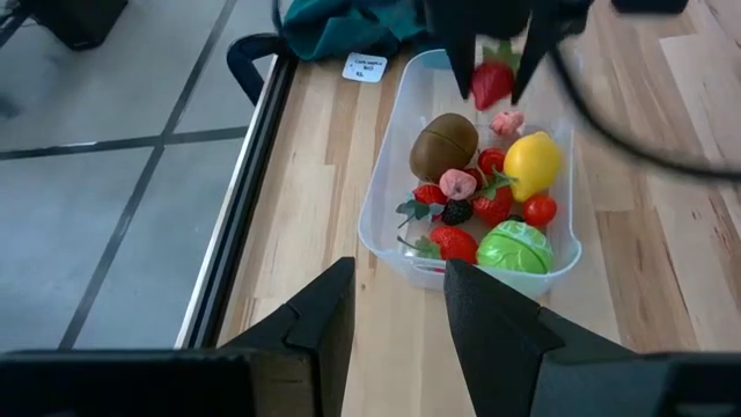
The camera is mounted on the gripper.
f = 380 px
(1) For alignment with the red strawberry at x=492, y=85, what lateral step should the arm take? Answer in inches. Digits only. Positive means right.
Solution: 2.7
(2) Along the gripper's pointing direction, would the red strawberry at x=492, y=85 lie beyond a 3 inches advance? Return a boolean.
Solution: True
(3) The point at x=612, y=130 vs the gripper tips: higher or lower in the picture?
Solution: Higher
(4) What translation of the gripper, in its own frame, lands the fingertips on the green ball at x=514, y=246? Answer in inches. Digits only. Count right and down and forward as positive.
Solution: (3.2, 1.9, 4.9)
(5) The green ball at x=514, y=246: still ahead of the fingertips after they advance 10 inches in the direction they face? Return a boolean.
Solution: False
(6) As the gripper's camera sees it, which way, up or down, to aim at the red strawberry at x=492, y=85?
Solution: up
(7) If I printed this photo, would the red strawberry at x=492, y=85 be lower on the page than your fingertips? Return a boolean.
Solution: False
